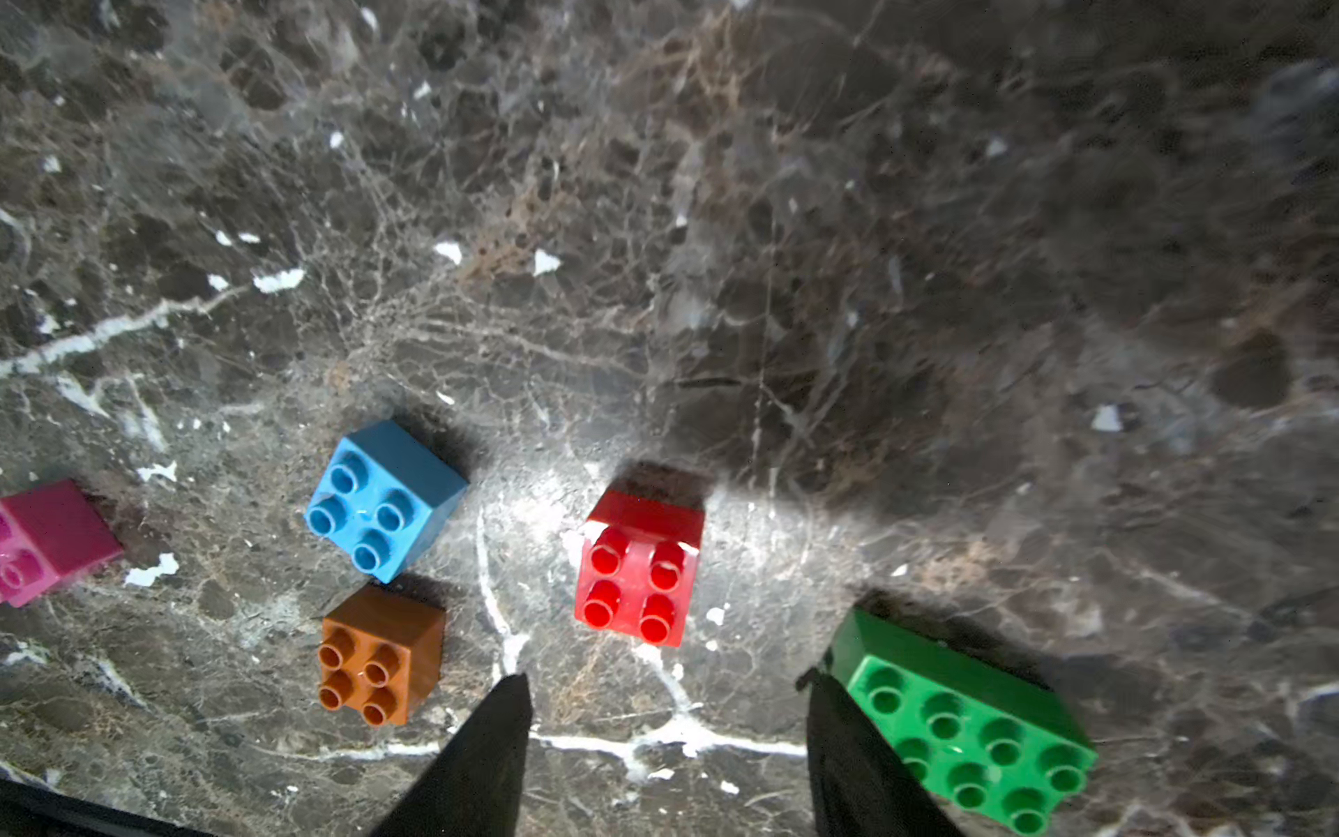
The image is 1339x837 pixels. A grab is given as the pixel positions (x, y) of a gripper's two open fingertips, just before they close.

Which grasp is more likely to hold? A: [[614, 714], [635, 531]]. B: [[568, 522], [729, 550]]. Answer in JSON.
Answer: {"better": "B", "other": "finger_hits_object"}

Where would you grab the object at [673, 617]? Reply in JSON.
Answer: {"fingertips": [[559, 531], [733, 580]]}

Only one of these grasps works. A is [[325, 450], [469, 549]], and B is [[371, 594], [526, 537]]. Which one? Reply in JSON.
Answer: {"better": "A", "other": "slips"}

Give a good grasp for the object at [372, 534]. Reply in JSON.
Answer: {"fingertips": [[328, 435], [465, 552]]}

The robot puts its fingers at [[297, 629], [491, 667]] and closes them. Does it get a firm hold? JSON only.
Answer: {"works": true}

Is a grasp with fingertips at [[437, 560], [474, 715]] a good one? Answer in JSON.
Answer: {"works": false, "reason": "slips"}

